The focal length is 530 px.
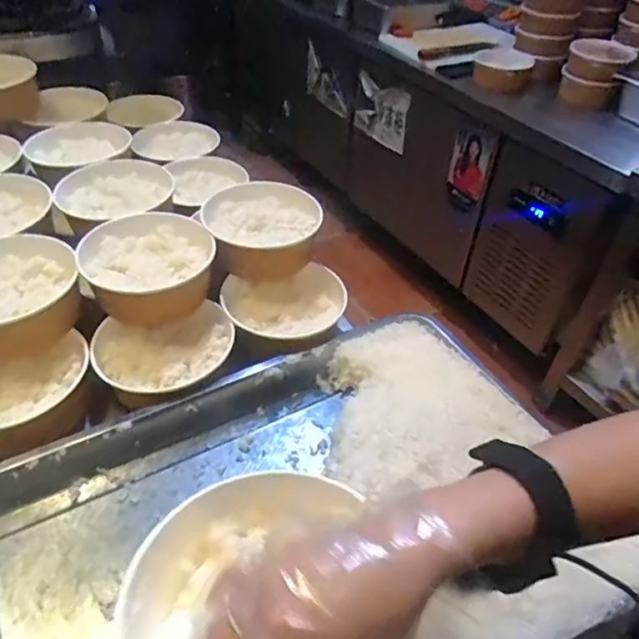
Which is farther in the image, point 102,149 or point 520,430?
point 102,149

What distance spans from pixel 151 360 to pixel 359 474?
0.28 metres

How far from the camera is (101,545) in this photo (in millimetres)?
498

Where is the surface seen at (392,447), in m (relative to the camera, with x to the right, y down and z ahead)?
(0.074, 0.129, 0.533)

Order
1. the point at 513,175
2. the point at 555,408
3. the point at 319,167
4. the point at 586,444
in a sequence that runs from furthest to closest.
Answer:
1. the point at 319,167
2. the point at 555,408
3. the point at 513,175
4. the point at 586,444

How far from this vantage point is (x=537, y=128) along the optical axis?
1269mm

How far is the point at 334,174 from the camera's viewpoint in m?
2.10

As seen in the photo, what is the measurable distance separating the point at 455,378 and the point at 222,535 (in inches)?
13.66

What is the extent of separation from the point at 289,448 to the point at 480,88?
120.1 cm

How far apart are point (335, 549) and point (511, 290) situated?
4.646 feet

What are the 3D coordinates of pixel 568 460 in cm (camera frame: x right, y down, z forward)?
(14.1, 8.0, 30.0)

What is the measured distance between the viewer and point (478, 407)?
0.57 m

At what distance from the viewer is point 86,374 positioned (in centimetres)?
59.8

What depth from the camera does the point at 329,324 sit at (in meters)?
0.68

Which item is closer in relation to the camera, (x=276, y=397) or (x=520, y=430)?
(x=520, y=430)

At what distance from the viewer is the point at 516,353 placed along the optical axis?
1.61m

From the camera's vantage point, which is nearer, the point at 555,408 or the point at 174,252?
the point at 174,252

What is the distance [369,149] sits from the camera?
6.265 ft

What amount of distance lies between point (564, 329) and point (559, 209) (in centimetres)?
34.4

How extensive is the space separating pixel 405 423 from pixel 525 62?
1282 mm

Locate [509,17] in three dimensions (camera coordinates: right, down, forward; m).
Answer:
(0.600, -0.954, 1.674)

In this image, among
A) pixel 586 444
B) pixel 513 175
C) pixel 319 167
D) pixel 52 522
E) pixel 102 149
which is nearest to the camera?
pixel 586 444

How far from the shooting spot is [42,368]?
0.60m
